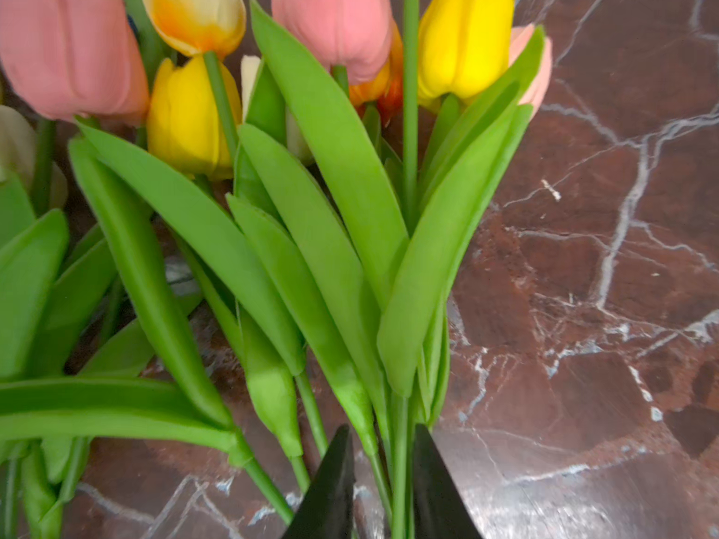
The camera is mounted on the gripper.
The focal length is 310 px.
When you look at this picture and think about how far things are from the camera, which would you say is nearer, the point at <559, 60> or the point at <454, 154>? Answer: the point at <454, 154>
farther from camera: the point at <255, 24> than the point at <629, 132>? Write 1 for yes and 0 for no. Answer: 0
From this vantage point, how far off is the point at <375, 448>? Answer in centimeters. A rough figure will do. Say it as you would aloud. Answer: thirteen centimetres
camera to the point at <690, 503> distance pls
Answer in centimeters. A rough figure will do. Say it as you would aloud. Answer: fourteen centimetres
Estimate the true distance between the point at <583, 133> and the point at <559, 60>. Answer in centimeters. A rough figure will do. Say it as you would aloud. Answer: four centimetres
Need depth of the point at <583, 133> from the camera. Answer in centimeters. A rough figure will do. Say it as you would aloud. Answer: fourteen centimetres
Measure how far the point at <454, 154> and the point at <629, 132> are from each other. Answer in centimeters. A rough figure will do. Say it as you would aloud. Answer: twelve centimetres
